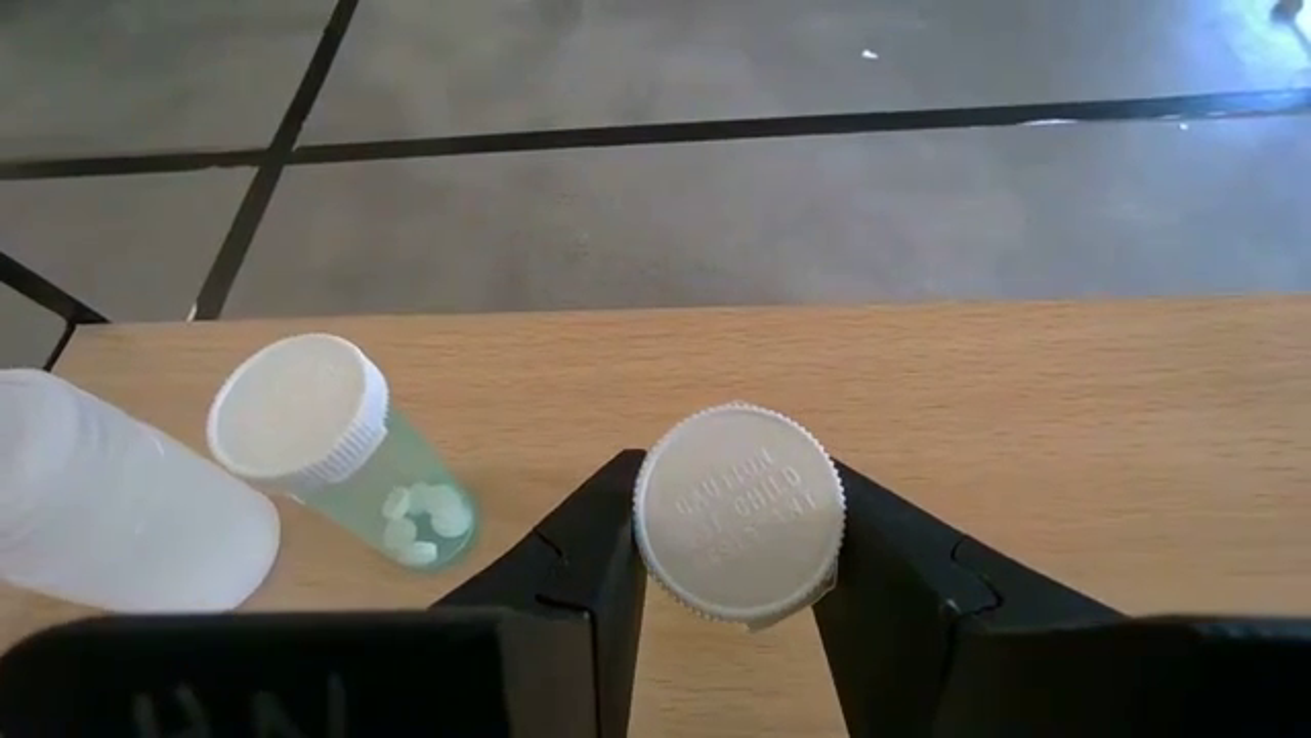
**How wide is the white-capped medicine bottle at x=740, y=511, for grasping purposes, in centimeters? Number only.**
2.6

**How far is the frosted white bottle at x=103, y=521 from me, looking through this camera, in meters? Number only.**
0.117

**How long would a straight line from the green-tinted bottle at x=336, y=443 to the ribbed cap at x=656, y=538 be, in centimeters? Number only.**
5.3

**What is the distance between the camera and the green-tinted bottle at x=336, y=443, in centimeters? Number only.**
10.1

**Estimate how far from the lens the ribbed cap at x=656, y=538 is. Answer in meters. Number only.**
0.083

